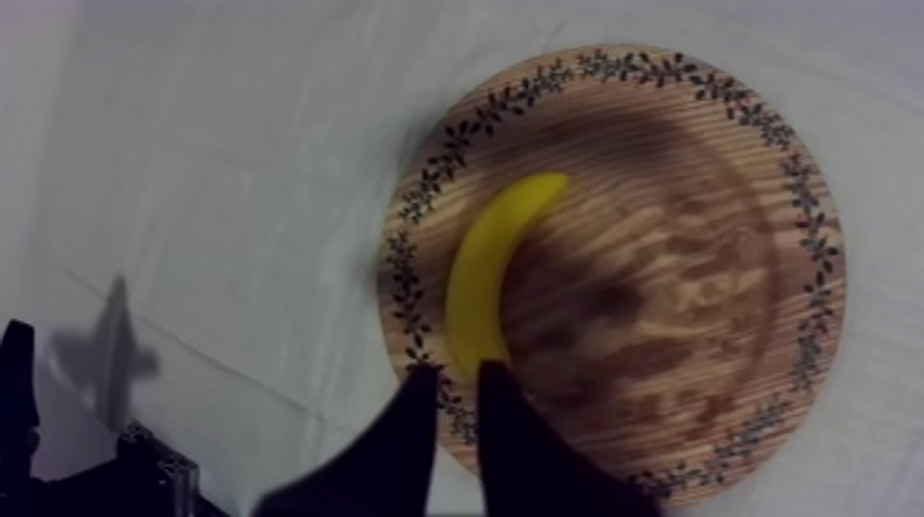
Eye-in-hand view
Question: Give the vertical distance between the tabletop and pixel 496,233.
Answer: 1.3 inches.

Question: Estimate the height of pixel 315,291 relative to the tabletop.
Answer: 0.0 inches.

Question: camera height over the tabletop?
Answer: 13.3 inches.

